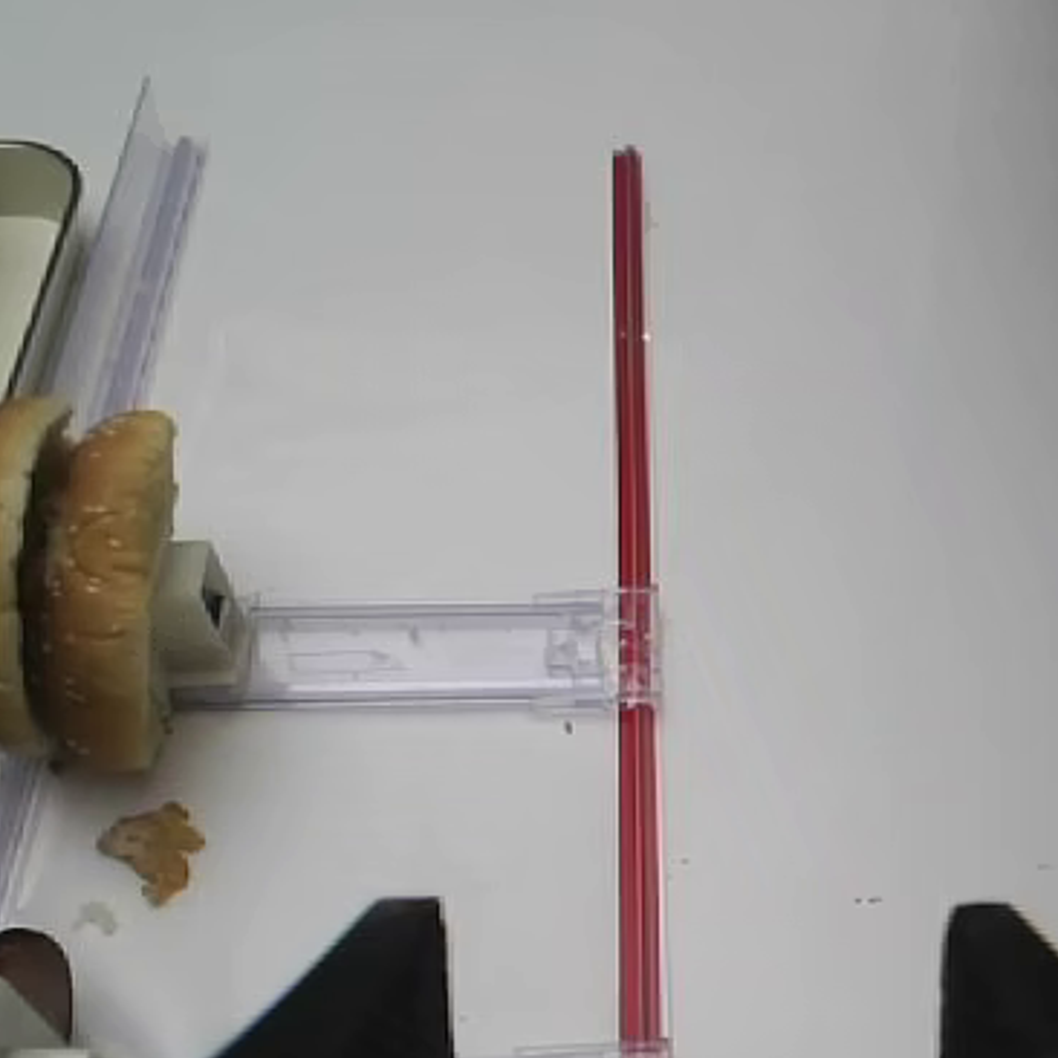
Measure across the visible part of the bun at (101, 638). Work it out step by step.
Real size: about 8.4 cm
Edges: (97, 767), (110, 420)
Size in the image = sqrt((110 - 97)^2 + (767 - 420)^2) = 347 px
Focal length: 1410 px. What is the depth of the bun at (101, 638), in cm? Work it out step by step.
Distance = focal length * real size / size in the image = 1410 * 8.4 / 347 = 34.1 cm
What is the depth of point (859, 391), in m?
0.470
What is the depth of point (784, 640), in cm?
41.1
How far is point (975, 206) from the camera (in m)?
0.528
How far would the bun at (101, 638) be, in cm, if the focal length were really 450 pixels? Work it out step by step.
Distance = focal length * real size / size in the image = 450 * 8.4 / 347 = 10.9 cm
